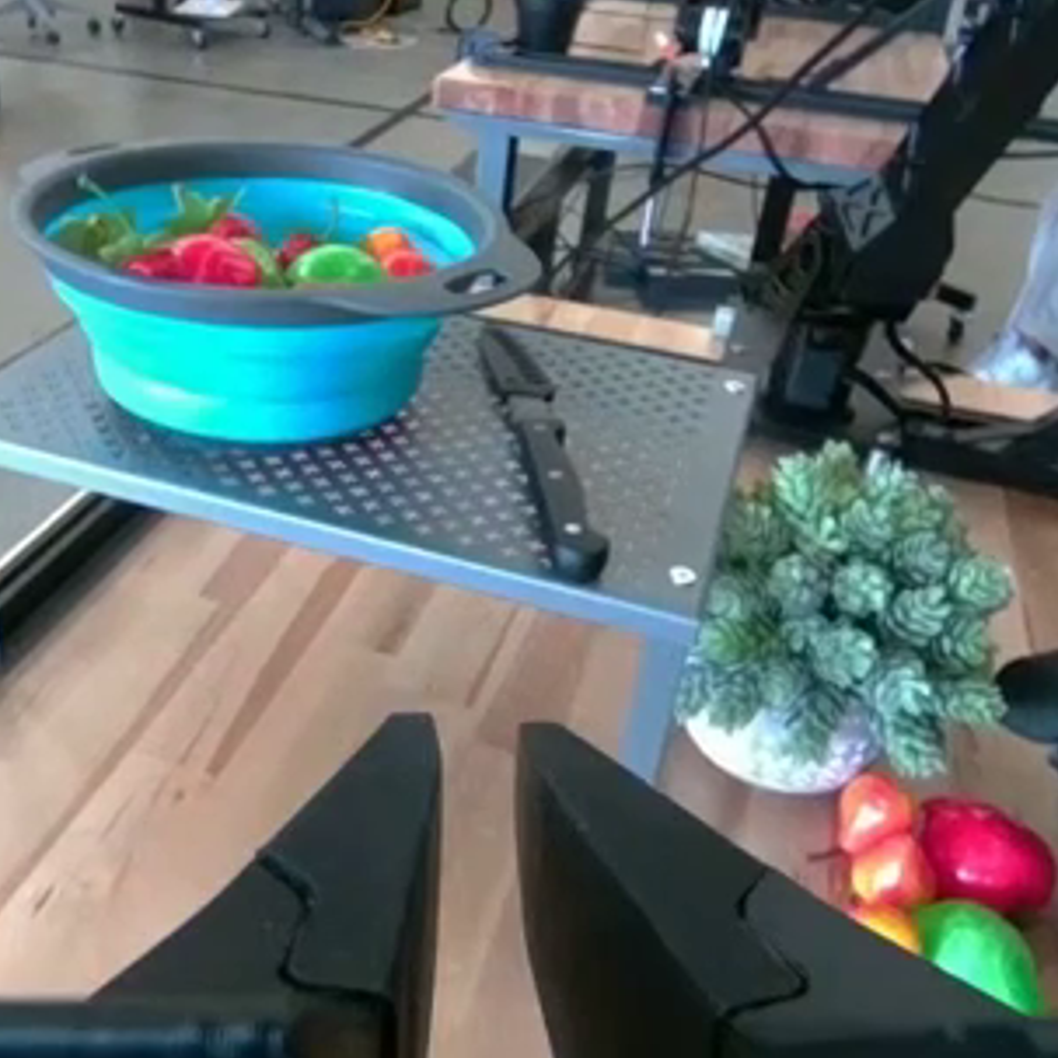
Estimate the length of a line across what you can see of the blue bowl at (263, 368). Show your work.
Real span ≈ 17.2 cm
Edges: (57, 293), (522, 293)
Span in the image = 522 - 57 = 465 px
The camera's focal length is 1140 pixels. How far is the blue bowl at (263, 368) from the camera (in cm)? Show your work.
Depth = focal length * real span / span in the image = 1140 * 17.2 / 465 = 42.2 cm
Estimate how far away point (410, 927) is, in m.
0.068
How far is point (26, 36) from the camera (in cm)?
516.5
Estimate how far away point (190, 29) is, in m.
5.450
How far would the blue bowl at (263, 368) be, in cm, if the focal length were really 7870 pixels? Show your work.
Depth = focal length * real span / span in the image = 7870 * 17.2 / 465 = 291.1 cm
